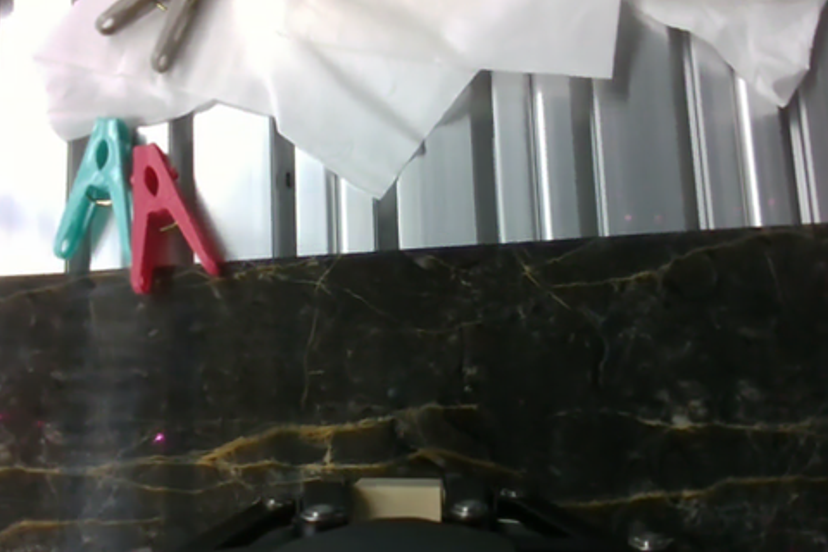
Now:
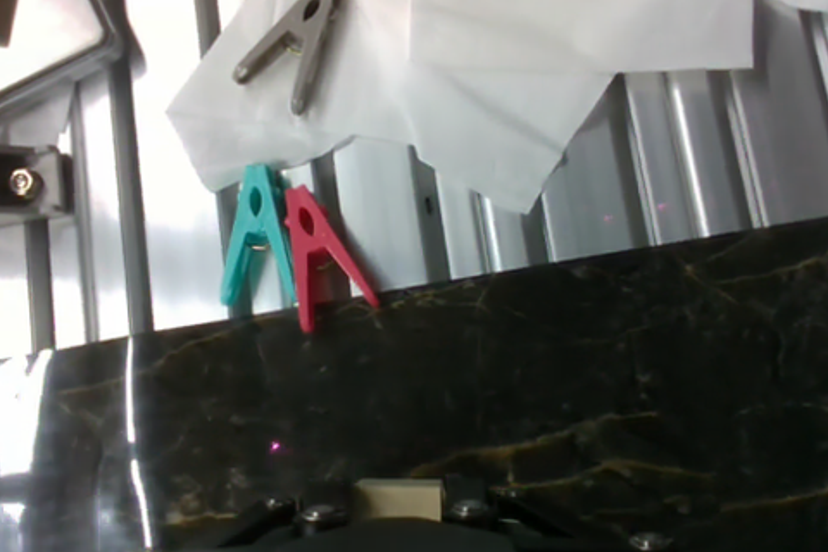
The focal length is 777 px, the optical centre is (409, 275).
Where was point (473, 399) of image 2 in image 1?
[301, 377]
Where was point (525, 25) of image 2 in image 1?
[397, 10]
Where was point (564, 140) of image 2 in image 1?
[424, 130]
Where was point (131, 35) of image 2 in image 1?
out of view
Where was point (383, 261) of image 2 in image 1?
[232, 230]
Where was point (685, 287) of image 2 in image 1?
[522, 287]
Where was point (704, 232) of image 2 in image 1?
[548, 235]
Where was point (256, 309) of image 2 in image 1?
[93, 266]
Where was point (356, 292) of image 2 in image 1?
[196, 258]
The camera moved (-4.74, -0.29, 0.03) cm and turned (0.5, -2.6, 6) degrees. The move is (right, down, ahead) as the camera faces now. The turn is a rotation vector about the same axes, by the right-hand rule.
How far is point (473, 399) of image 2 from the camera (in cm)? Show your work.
Match in image 1: (301, 377)
Lens distortion: small
Corrected for the turn = (301, 377) rotated by (-0.5, 2.6, -6) degrees = (348, 392)
Disparity in x = 348 - 473 = -125 px
Pixels from centre = 348 - 409 = -61 px
Depth = (focal length * move right - pixels from centre * move ahead) / disparity = (777 * (-4.74) - (-61) * 0.03) / (-125) = (-3682.98 - (-1.83)) / (-125) = -3681.15 / (-125) = 29.4 cm
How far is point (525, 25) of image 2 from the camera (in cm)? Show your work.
Match in image 1: (397, 10)
Lens distortion: small
Corrected for the turn = (397, 10) rotated by (-0.5, 2.6, -6) degrees = (405, 19)
Disparity in x = 405 - 525 = -120 px
Pixels from centre = 405 - 409 = -4 px
Depth = (focal length * move right - pixels from centre * move ahead) / disparity = (777 * (-4.74) - (-4) * 0.03) / (-120) = (-3682.98 - (-0.12)) / (-120) = -3682.86 / (-120) = 30.7 cm
